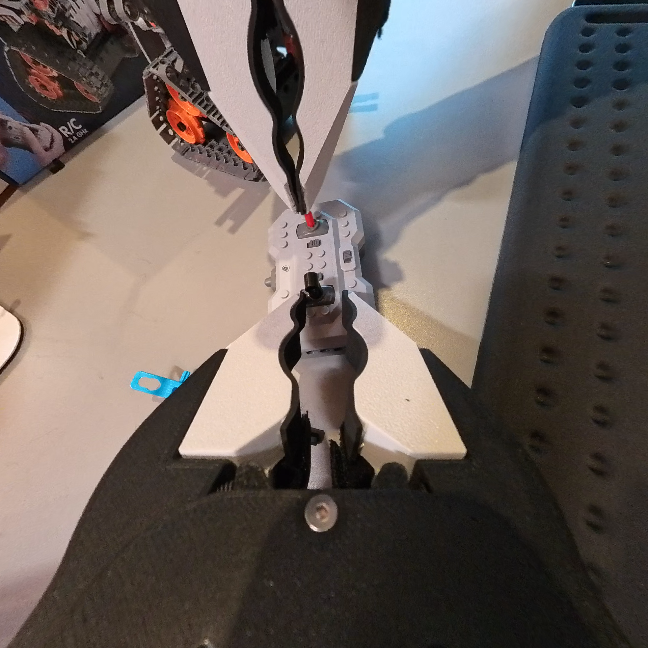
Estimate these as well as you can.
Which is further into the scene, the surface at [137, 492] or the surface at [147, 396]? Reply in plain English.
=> Of the pair the surface at [137, 492] and the surface at [147, 396], the one farther out is the surface at [147, 396].
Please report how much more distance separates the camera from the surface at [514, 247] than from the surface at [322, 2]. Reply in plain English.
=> Taking the surface at [322, 2] as the reference, the surface at [514, 247] is farther away by 83 millimeters.
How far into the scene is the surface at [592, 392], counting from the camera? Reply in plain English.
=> From the look of it, the surface at [592, 392] is 131 millimeters from the camera.
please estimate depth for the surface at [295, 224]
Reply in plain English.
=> The picture puts the surface at [295, 224] at a depth of 180 millimeters.
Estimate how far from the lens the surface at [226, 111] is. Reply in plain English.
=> Looking through the camera, the surface at [226, 111] is about 112 millimeters away.
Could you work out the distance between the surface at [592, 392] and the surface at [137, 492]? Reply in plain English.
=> Between the surface at [592, 392] and the surface at [137, 492], the distance is 183 millimeters.
